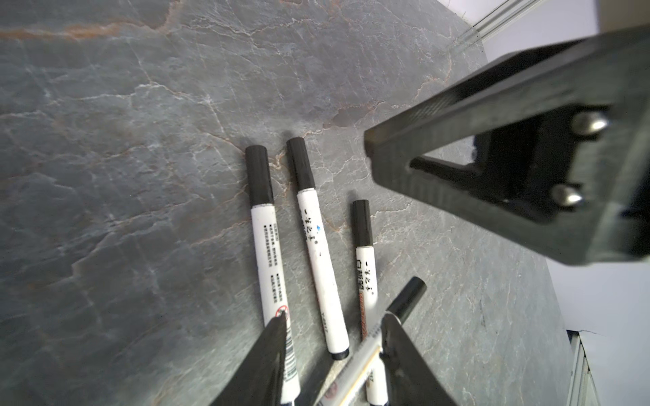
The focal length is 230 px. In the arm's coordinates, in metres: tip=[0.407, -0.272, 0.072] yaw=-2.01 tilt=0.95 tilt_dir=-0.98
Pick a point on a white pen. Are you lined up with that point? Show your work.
White pen: at (335, 329)
Going straight down, the gripper lands at: (274, 315)
Offset right in the picture ~ 0.035 m
Offset up in the picture ~ -0.009 m
Picture right, in the arm's axes = (cos(yaw), sin(yaw)) = (cos(-2.01), sin(-2.01)) = (-0.425, -0.905)
Picture up, in the arm's axes = (-sin(yaw), cos(yaw)) = (0.905, -0.425)
Move = offset right * picture right + offset up * picture up = 0.035 * (-0.425, -0.905) + (-0.009) * (0.905, -0.425) = (-0.023, -0.028) m
Target = tip + move = (0.407, -0.272) + (-0.023, -0.028) = (0.384, -0.300) m
Distance to move = sqrt((-0.023)**2 + (-0.028)**2) = 0.036 m
Lined up (within 0.02 m)? 0.036 >= 0.02, so no
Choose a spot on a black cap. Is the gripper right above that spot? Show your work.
Black cap: at (296, 148)
Going straight down, the gripper lands at: (274, 315)
Offset right in the picture ~ 0.003 m
Offset up in the picture ~ 0.099 m
Picture right, in the arm's axes = (cos(yaw), sin(yaw)) = (cos(-2.01), sin(-2.01)) = (-0.425, -0.905)
Picture up, in the arm's axes = (-sin(yaw), cos(yaw)) = (0.905, -0.425)
Move = offset right * picture right + offset up * picture up = 0.003 * (-0.425, -0.905) + 0.099 * (0.905, -0.425) = (0.088, -0.045) m
Target = tip + move = (0.407, -0.272) + (0.088, -0.045) = (0.495, -0.317) m
Distance to move = sqrt(0.088**2 + (-0.045)**2) = 0.099 m
Lined up (within 0.02 m)? 0.099 >= 0.02, so no
